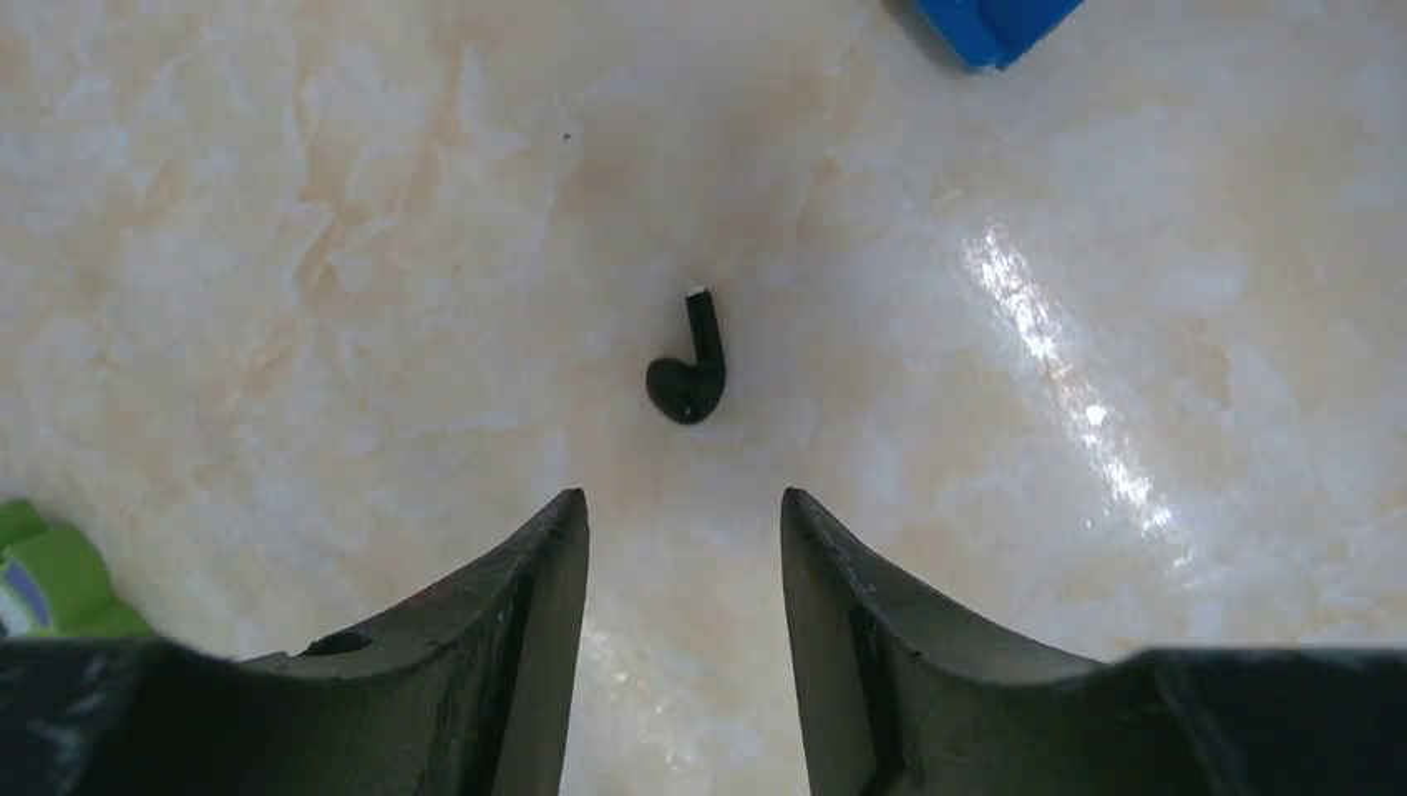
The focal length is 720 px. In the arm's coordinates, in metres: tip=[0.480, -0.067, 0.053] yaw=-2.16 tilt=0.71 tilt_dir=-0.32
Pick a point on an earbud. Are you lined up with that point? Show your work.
Earbud: at (681, 385)
Going straight down, the gripper lands at: (713, 464)
Offset right in the image ≈ -0.007 m
Offset up in the image ≈ 0.021 m
Image right, in the arm's axes = (cos(yaw), sin(yaw)) = (cos(-2.16), sin(-2.16)) = (-0.556, -0.831)
Image up, in the arm's axes = (-sin(yaw), cos(yaw)) = (0.831, -0.556)
Move = offset right × image right + offset up × image up = -0.007 × (-0.556, -0.831) + 0.021 × (0.831, -0.556) = (0.021, -0.006) m
New position = tip + move = (0.480, -0.067) + (0.021, -0.006) = (0.501, -0.073) m
Distance to move = √(0.021² + (-0.006)²) = 0.022 m
Lined up (within 0.02 m)? 0.022 ≥ 0.02, so no
